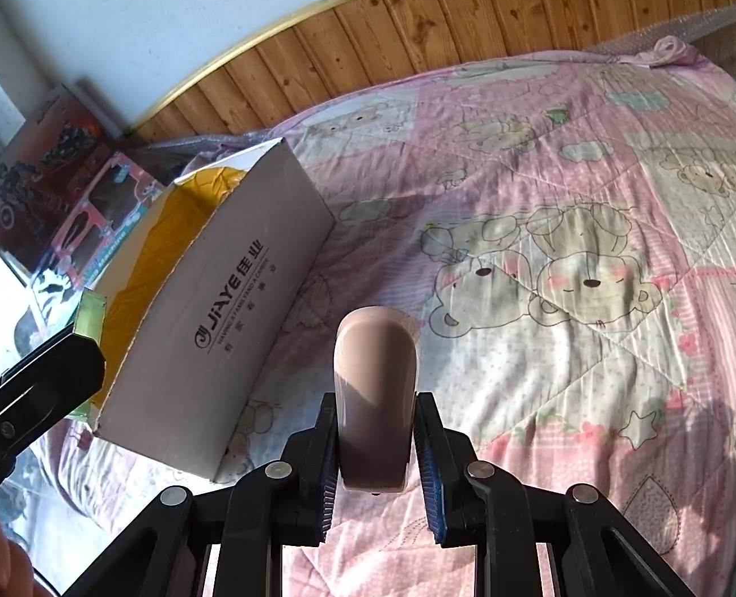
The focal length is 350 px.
the pale pink rounded case at column 376, row 386 observed depth	93 mm.
the box at column 243, row 329 depth from viewpoint	286 mm.
Euclidean the pale pink rounded case at column 376, row 386–the point at column 589, row 570	71 mm.
sensor-to-point at column 403, row 339 distance	95 mm.
farther from lens, the point at column 375, row 197 or the point at column 441, row 217	The point at column 375, row 197.
